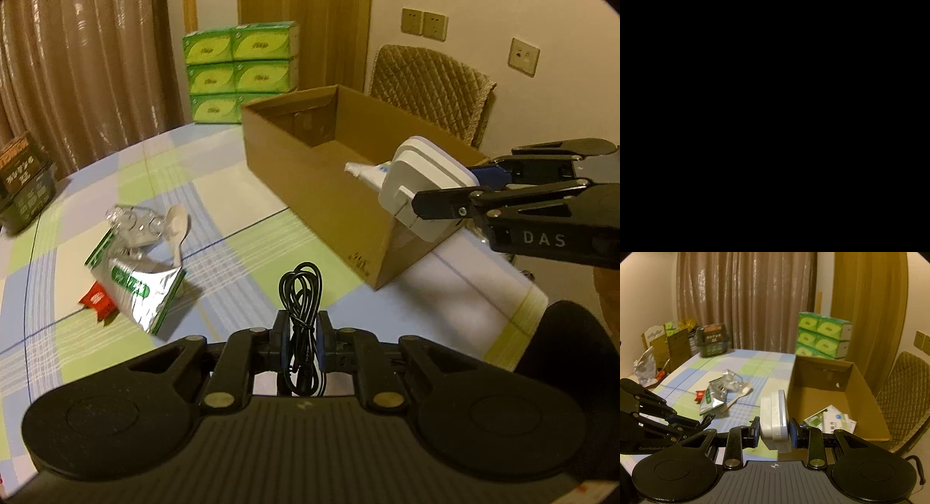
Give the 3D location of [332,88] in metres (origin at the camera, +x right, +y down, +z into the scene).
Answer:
(0.048, -0.298, 0.479)

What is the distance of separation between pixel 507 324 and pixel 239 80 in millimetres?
667

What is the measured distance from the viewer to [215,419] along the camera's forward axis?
5.3 cm

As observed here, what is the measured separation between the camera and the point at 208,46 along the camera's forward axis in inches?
19.68

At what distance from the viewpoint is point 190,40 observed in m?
0.489

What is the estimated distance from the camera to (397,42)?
2.404 feet

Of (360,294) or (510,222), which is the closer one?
(510,222)

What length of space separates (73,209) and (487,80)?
0.991 metres

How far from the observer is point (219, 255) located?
1.195ft

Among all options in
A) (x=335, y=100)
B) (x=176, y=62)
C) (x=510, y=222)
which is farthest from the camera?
(x=176, y=62)

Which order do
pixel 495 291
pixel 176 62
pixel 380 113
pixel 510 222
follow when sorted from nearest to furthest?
pixel 510 222, pixel 495 291, pixel 380 113, pixel 176 62

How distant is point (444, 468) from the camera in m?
0.037

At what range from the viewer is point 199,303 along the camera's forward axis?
0.315m

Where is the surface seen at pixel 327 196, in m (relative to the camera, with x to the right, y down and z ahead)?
(0.024, -0.058, 0.318)

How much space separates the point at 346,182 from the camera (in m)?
0.277

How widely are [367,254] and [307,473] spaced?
0.274 m

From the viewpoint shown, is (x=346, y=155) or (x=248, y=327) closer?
(x=248, y=327)

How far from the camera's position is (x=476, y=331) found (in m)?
0.285

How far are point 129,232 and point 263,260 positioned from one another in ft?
0.626

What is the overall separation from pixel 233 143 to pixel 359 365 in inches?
22.87

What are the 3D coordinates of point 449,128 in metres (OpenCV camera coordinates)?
(0.402, -0.336, 0.694)

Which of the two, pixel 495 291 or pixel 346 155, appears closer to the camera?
pixel 495 291

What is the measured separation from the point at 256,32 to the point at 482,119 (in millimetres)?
606
